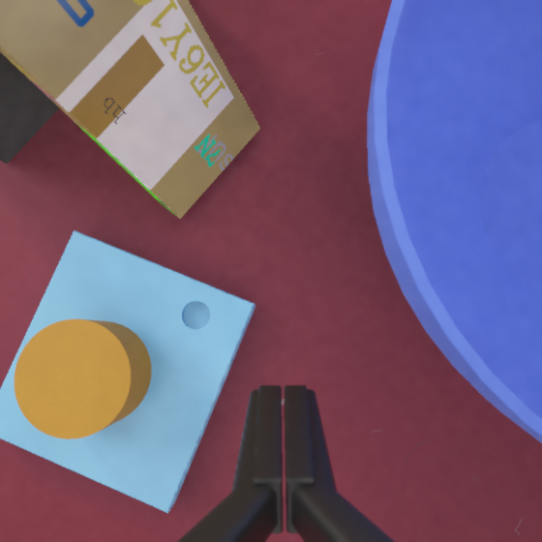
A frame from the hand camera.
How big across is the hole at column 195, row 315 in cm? approximately 1.1 cm
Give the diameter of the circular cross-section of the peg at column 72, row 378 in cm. approximately 3.8 cm
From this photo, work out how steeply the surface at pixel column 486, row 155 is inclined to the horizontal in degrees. approximately 32 deg
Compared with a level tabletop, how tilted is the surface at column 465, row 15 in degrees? approximately 56 deg
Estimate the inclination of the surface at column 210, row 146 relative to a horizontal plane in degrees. approximately 64 deg
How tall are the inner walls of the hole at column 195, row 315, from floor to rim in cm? approximately 0.4 cm
